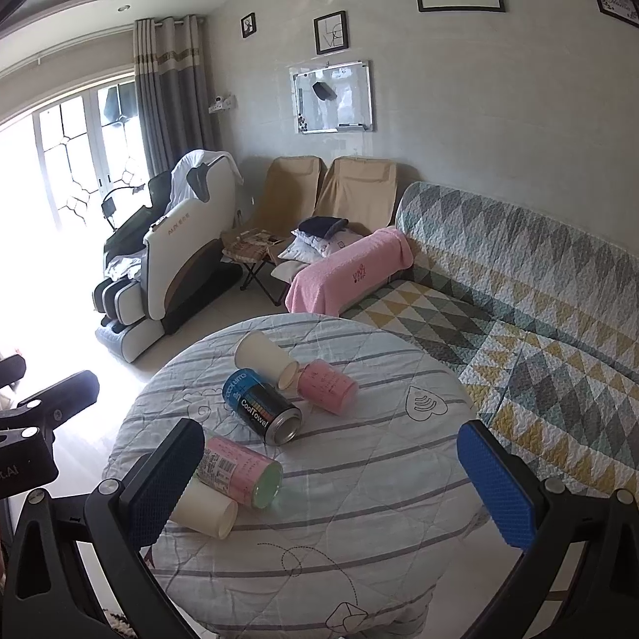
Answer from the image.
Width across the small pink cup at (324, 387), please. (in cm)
7.9 centimeters.
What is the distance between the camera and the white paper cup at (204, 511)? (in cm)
27.1 centimeters.
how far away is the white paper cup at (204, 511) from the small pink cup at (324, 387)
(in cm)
22.4 centimeters.
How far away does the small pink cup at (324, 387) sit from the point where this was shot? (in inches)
16.0 inches.
